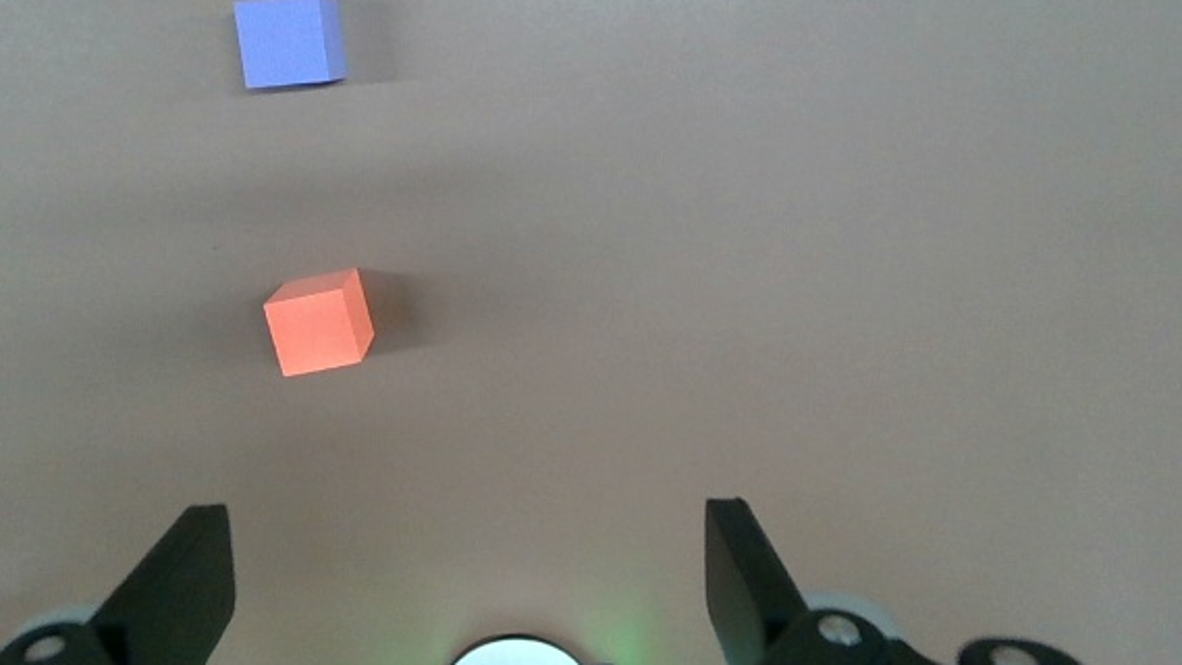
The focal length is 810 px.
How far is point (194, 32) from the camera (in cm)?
62.2
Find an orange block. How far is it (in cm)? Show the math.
Position in the image: (320, 327)
Opposite edges: (270, 335), (367, 311)
Apparent size = sqrt((367 - 270)^2 + (335 - 311)^2) = 100 px
Physical size ≈ 7.5 cm
Distance from the camera = focal length * physical size / apparent size = 810 * 7.5 / 100 = 60.8 cm
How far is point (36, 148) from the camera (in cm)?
64.2
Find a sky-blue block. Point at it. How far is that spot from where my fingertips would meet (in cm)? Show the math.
Where the fingertips would meet: at (469, 514), depth ≈ 16.4 cm
Sky-blue block: at (289, 32), depth ≈ 55.8 cm
Forward = object depth - fingertip depth = 55.8 - 16.4 = 39.4 cm
Right of the fingertips ≈ -15.1 cm
Down from the fingertips ≈ -19.1 cm
Total distance = sqrt(forward^2 + right^2 + down^2) = sqrt(39.4^2 + (-15.1)^2 + (-19.1)^2) = 46.3 cm
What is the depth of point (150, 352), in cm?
68.2
